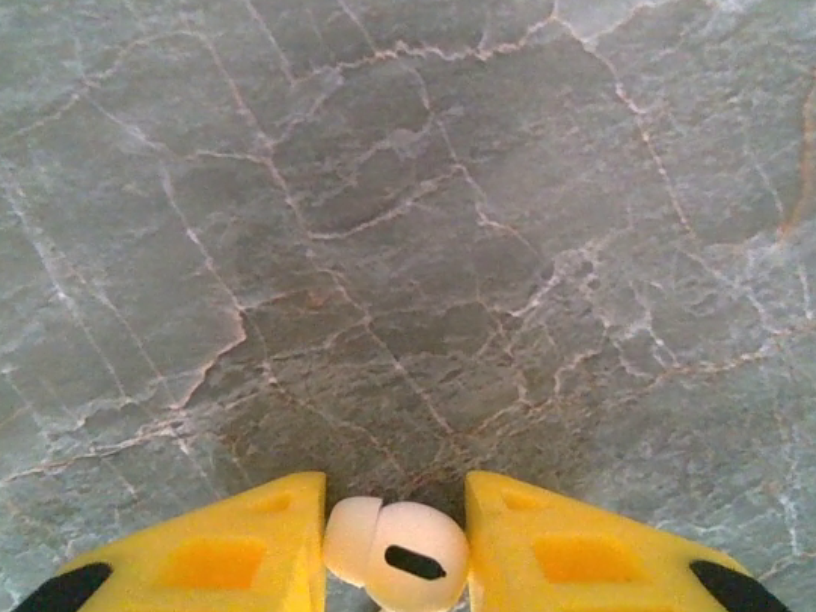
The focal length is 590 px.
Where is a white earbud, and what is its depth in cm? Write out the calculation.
Location: (401, 552)
Endpoints: (331, 570), (466, 570)
Span in the image = 466 - 331 = 135 px
Actual span ≈ 2.0 cm
Distance from the camera = focal length * actual span / span in the image = 590 * 2.0 / 135 = 8.7 cm
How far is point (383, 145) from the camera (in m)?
0.077
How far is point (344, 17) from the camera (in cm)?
7.3
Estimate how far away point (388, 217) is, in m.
0.080
